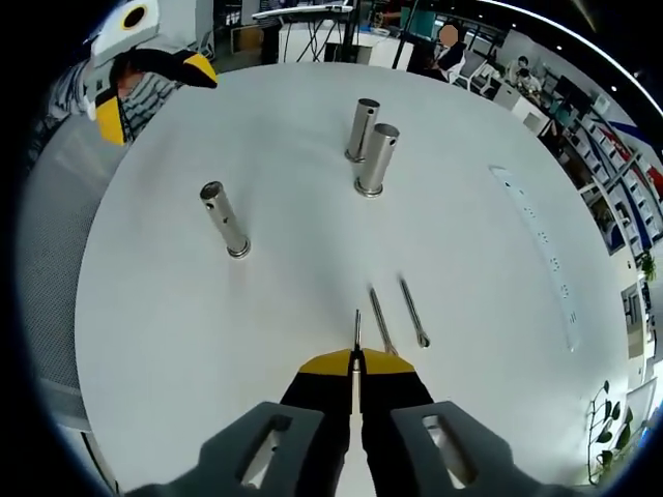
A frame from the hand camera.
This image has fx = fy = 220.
* **nearer to lens (the point at column 200, row 327 / the point at column 444, row 307):** the point at column 200, row 327
* **depth to the table at column 207, row 343:** 0.12 m
* **distance from camera to the point at column 238, row 187:** 0.18 m
* **depth of the lone pin at column 225, row 220:** 0.11 m
* **the point at column 225, row 389 depth:** 0.11 m
* **nearer of the point at column 186, row 152 and the point at column 427, row 96:** the point at column 186, row 152
* **straight-line distance the lone pin at column 225, row 220 to the point at column 430, row 285:** 0.15 m
* **sensor-to-point at column 430, row 285 distance:** 0.16 m
